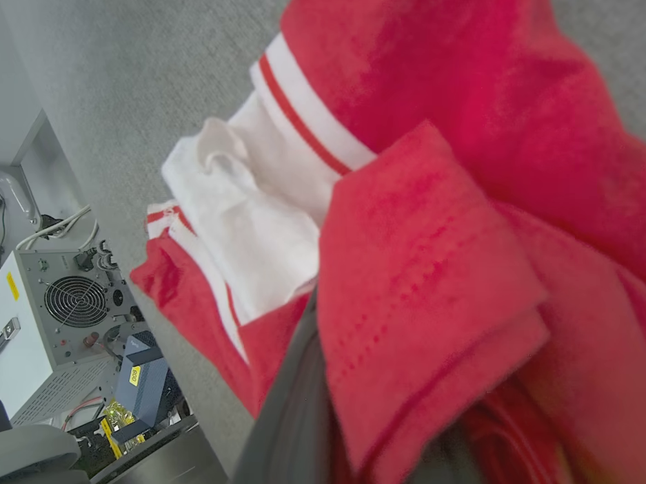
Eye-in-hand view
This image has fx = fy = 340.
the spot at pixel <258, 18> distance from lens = 0.125 m.
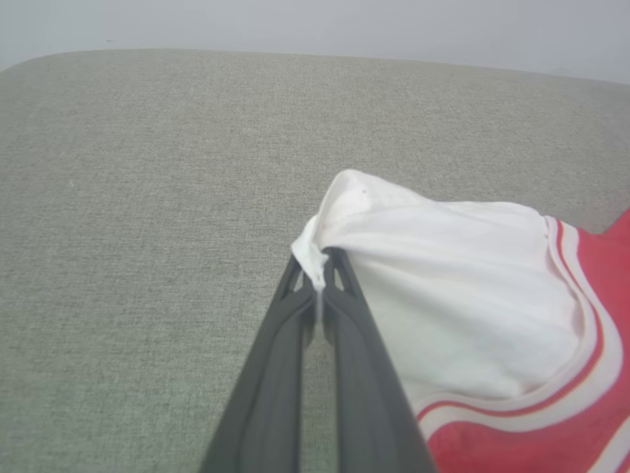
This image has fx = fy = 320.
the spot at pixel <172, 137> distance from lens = 0.250 m.
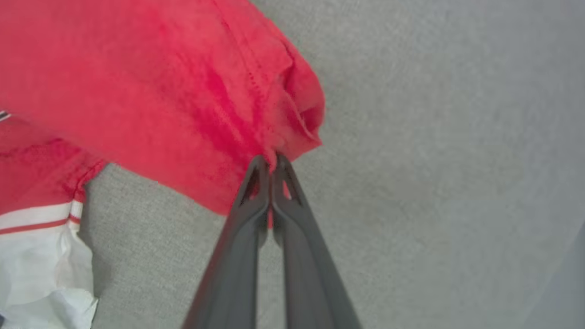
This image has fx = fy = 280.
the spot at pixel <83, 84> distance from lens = 0.166 m.
